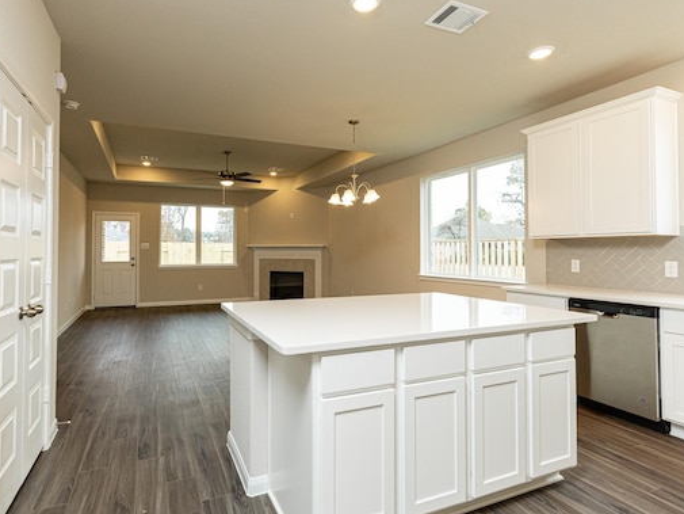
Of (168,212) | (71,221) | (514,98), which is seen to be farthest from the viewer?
(168,212)

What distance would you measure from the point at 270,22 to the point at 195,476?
2637mm

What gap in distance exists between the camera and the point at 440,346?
1.73 metres

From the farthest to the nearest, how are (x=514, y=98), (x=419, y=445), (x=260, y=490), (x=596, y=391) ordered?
(x=514, y=98) → (x=596, y=391) → (x=260, y=490) → (x=419, y=445)

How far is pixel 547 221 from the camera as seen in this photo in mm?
3703

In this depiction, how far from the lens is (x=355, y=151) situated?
18.5ft

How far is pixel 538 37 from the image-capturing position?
2.65m

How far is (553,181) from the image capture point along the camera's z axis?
3631mm

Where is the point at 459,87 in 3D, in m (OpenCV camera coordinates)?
(0.99, -1.44, 3.43)

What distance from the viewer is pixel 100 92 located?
10.6 ft

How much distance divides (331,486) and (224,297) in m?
7.64

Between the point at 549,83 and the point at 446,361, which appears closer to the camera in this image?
the point at 446,361

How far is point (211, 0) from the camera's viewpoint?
210cm

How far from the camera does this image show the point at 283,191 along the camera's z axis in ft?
27.8

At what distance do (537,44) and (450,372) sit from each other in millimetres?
2319

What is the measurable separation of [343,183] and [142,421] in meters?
5.75

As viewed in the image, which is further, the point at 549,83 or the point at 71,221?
the point at 71,221

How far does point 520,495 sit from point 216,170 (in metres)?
7.17

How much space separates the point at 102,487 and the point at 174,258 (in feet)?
22.1

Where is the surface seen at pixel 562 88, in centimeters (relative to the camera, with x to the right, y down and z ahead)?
(188, -145, 353)

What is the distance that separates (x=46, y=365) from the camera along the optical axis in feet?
7.57

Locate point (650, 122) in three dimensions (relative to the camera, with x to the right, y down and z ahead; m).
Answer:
(2.17, -0.95, 2.97)

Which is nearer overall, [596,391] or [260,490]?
[260,490]
